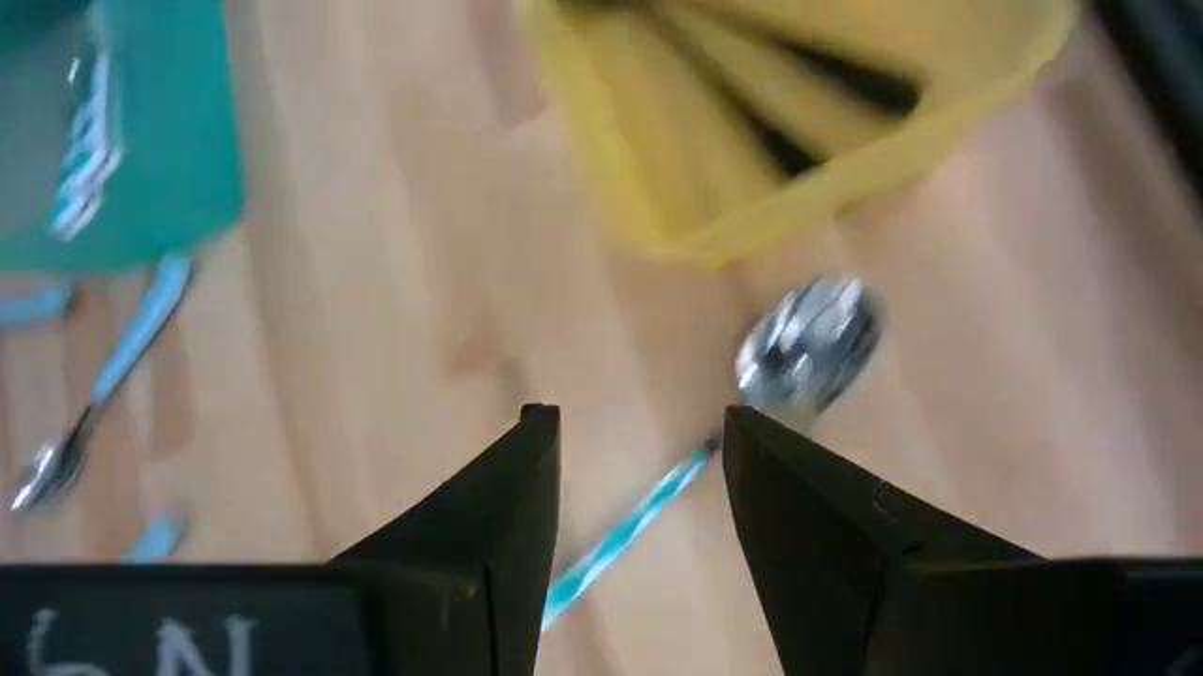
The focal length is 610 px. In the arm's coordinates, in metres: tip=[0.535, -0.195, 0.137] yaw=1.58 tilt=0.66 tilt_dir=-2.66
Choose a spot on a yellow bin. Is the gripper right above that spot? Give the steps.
Yellow bin: at (703, 205)
Spot straight below the gripper: (738, 454)
Error right in the picture: about -0.008 m
Error up in the picture: about 0.093 m
Picture right, in the arm's axes = (cos(yaw), sin(yaw)) = (cos(1.58), sin(1.58)) = (-0.009, 1.000)
Picture up, in the arm's axes = (-sin(yaw), cos(yaw)) = (-1.000, -0.009)
Move = error right * picture right + error up * picture up = -0.008 * (-0.009, 1.000) + 0.093 * (-1.000, -0.009) = (-0.093, -0.009) m
Target = tip + move = (0.535, -0.195) + (-0.093, -0.009) = (0.442, -0.204) m
Length of the move = sqrt((-0.093)^2 + (-0.009)^2) = 0.093 m
Lined up (within 0.02 m)? 0.093 >= 0.02, so no
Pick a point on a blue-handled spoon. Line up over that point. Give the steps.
Blue-handled spoon: at (57, 462)
Spot straight below the gripper: (738, 454)
Error right in the picture: about -0.346 m
Error up in the picture: about -0.005 m
Picture right, in the arm's axes = (cos(yaw), sin(yaw)) = (cos(1.58), sin(1.58)) = (-0.009, 1.000)
Picture up, in the arm's axes = (-sin(yaw), cos(yaw)) = (-1.000, -0.009)
Move = error right * picture right + error up * picture up = -0.346 * (-0.009, 1.000) + (-0.005) * (-1.000, -0.009) = (0.008, -0.346) m
Target = tip + move = (0.535, -0.195) + (0.008, -0.346) = (0.543, -0.541) m
Length of the move = sqrt(0.008^2 + (-0.346)^2) = 0.346 m
Lined up to begin with (within 0.02 m)? 0.346 >= 0.02, so no
